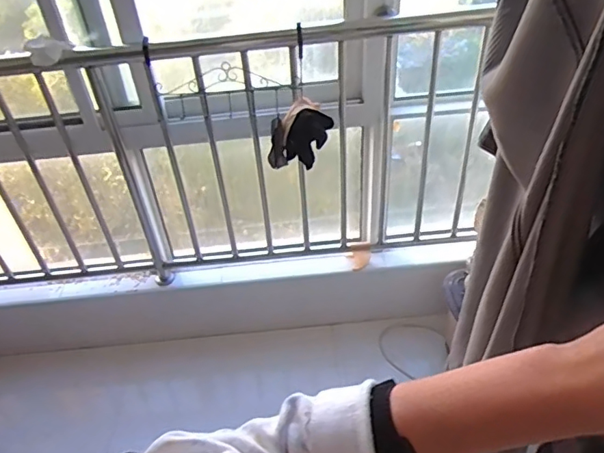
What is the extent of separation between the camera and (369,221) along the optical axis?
176.5cm

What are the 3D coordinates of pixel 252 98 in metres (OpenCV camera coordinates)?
(-0.138, -0.352, 1.421)

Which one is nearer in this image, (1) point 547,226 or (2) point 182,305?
(1) point 547,226

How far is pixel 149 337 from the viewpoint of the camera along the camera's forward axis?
6.009ft

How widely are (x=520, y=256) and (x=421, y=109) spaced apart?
114.5cm

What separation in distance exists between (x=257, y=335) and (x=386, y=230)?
61.3 centimetres

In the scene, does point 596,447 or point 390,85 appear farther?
point 390,85

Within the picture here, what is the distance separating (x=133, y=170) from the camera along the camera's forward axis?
1573 mm

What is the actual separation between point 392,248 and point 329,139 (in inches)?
19.64

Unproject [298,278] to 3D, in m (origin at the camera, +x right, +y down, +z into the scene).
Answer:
(-0.015, 0.185, 1.842)

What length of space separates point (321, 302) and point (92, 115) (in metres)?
0.993

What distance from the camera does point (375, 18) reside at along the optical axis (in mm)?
1357

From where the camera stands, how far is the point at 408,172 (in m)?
1.823

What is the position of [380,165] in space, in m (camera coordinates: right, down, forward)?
(0.248, -0.194, 1.651)

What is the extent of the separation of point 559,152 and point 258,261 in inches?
59.30

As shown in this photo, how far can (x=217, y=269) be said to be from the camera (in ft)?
5.936

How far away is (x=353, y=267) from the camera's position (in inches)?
71.45

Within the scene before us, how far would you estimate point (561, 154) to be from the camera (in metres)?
0.369

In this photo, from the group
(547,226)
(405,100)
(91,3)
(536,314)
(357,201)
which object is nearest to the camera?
(547,226)

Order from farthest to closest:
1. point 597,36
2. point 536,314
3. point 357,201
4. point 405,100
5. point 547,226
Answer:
point 357,201 → point 405,100 → point 536,314 → point 547,226 → point 597,36

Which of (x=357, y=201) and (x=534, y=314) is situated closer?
(x=534, y=314)

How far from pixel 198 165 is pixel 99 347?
74.5 cm

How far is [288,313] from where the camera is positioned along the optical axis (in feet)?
6.180
